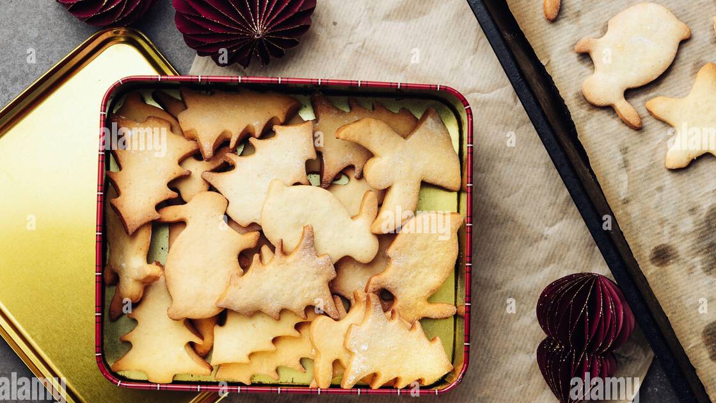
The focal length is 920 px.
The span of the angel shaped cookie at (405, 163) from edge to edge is 7.3 cm.
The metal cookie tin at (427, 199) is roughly 21.5 cm across.
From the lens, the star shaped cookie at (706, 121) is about 51.5 cm away.
